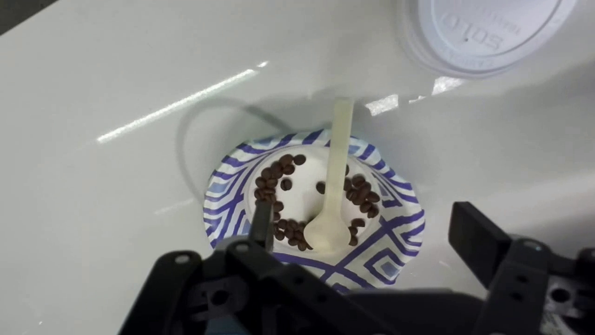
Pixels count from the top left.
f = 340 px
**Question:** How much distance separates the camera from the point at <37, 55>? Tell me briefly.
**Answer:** It's roughly 9.1 inches from the lens.

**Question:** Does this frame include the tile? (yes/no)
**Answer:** No

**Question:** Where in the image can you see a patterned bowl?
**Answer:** <388, 238>

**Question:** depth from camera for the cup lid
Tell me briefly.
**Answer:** The depth is 7.1 inches.

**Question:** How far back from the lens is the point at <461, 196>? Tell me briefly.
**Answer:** It's about 10.0 inches away.

